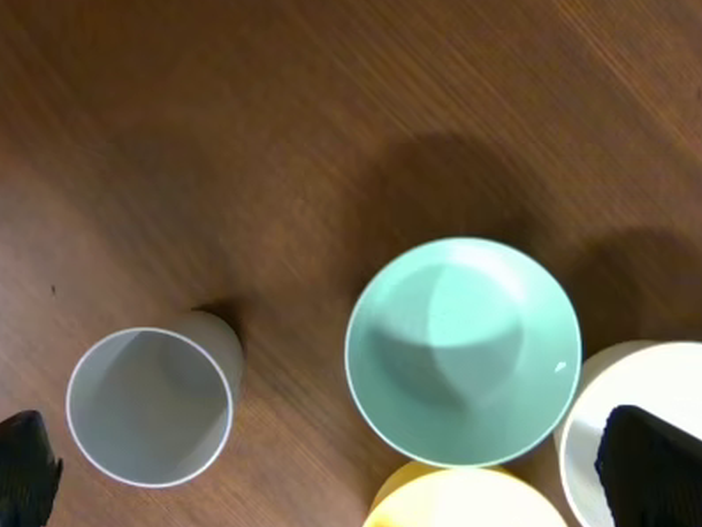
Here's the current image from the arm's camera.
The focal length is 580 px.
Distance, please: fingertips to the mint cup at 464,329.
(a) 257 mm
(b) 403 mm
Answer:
(a) 257 mm
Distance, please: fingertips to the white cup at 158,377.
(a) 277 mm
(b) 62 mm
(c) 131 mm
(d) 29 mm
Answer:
(a) 277 mm
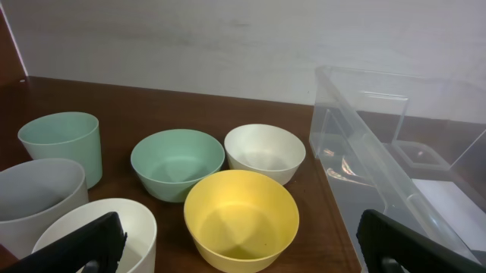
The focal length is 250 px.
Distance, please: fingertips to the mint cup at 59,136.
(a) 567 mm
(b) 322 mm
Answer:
(b) 322 mm
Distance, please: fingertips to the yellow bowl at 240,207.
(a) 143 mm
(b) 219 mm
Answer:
(b) 219 mm
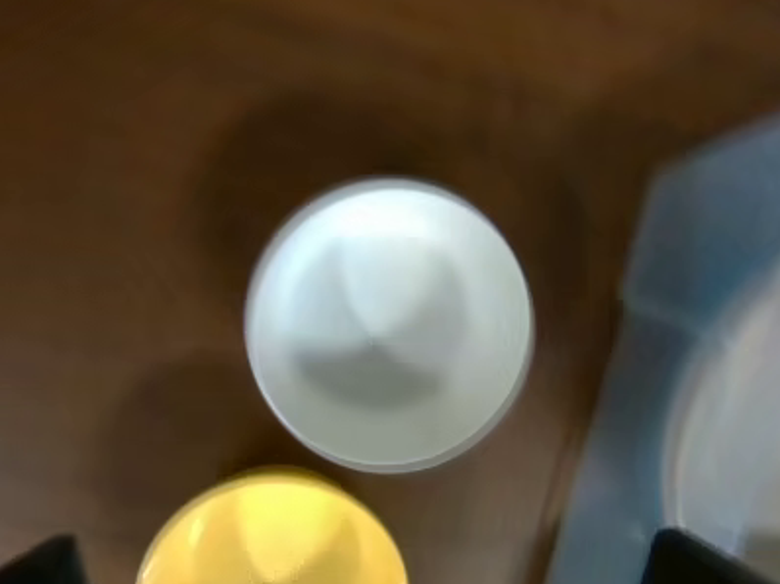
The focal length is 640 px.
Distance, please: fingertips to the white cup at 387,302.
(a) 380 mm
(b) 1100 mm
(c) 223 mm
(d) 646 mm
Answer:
(c) 223 mm
